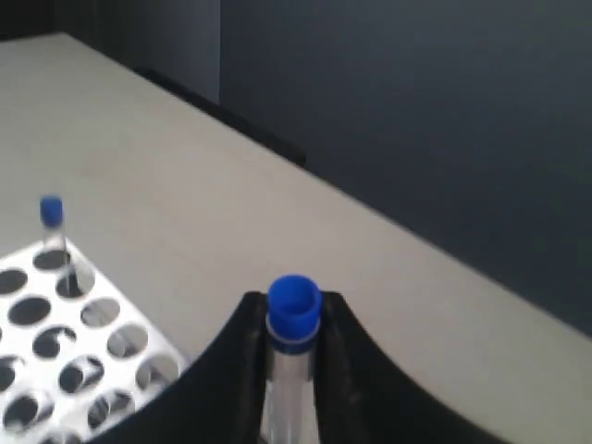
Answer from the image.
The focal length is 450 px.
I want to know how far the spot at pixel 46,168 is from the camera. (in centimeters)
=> The depth is 49.5 centimeters.
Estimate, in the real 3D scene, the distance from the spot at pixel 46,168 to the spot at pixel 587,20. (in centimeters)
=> 64.0 centimeters
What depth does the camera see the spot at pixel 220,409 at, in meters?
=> About 0.067 meters.
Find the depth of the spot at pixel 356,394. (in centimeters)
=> It's about 7.2 centimeters away.
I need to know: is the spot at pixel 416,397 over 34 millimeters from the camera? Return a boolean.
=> true
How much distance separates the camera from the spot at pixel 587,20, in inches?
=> The depth is 21.4 inches.
